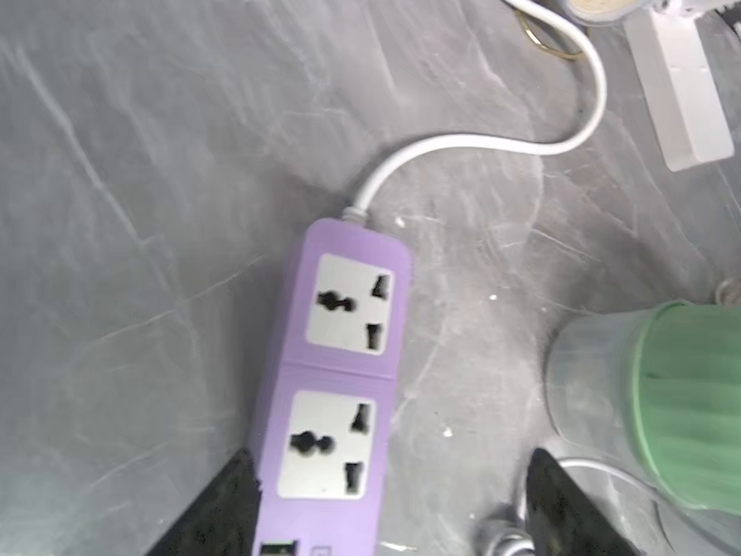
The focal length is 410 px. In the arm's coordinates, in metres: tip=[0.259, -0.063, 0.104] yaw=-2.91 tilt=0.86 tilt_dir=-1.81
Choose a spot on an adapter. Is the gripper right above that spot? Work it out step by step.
Adapter: at (324, 410)
Where the gripper would land: (320, 430)
Error right in the picture ~ 0.002 m
Error up in the picture ~ 0.007 m
Picture right, in the arm's axes = (cos(yaw), sin(yaw)) = (cos(-2.91), sin(-2.91)) = (-0.973, -0.230)
Picture up, in the arm's axes = (-sin(yaw), cos(yaw)) = (0.230, -0.973)
Move = error right * picture right + error up * picture up = 0.002 * (-0.973, -0.230) + 0.007 * (0.230, -0.973) = (0.000, -0.007) m
Goal = tip + move = (0.259, -0.063) + (0.000, -0.007) = (0.259, -0.070) m
Distance to move = sqrt(0.000**2 + (-0.007)**2) = 0.007 m
Lined up (within 0.02 m)? 0.007 < 0.02, so yes
